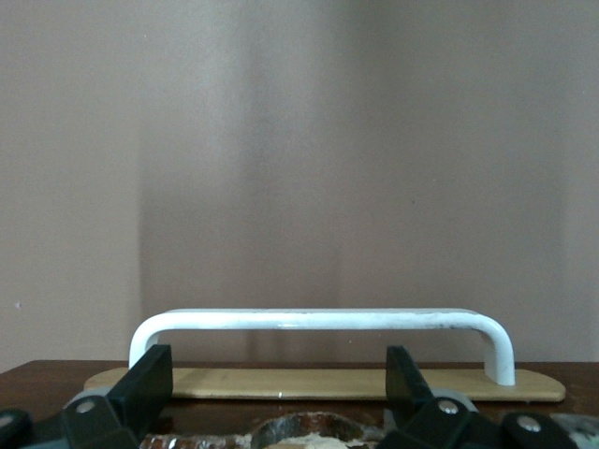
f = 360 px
What is the distance between the camera and the handle located at (318, 319)?
=> 16.1 centimetres
Would you say pixel (247, 227) lies more than 14 centimetres from where the camera is?
=> yep
Distance of pixel (407, 17) from camera < 20 centimetres?
=> nope
How far is it from pixel (104, 302) over to the handle located at (318, 319)?
=> 23.4 centimetres
